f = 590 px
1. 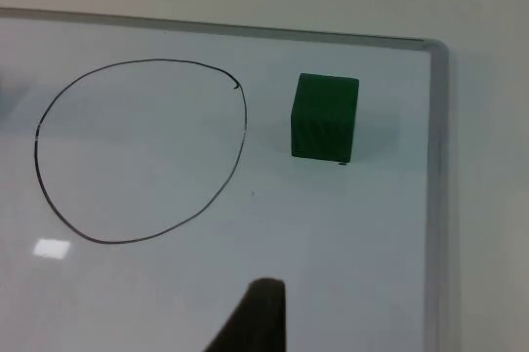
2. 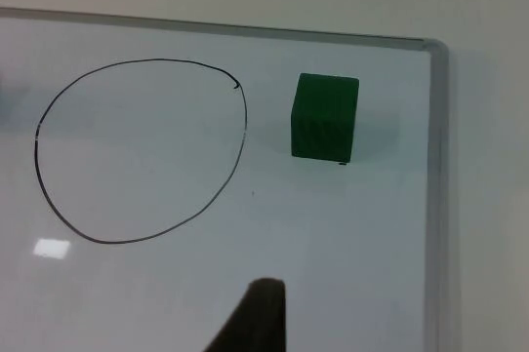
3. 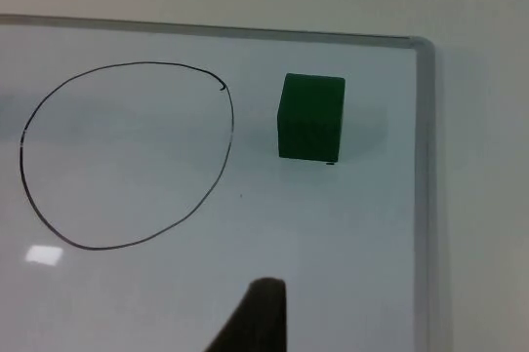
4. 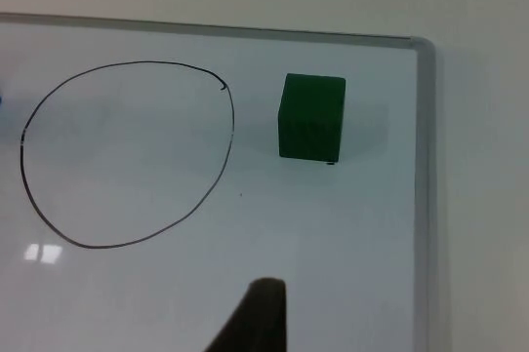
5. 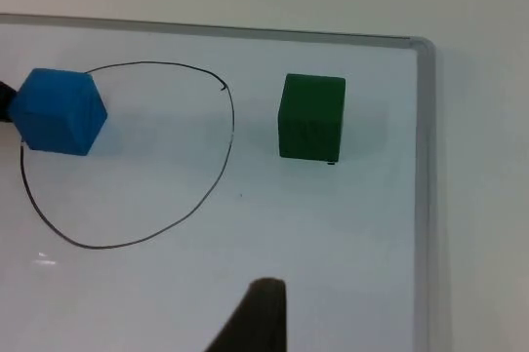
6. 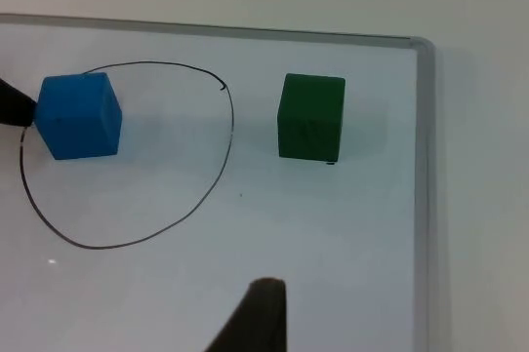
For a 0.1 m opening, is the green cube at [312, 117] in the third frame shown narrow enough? Yes
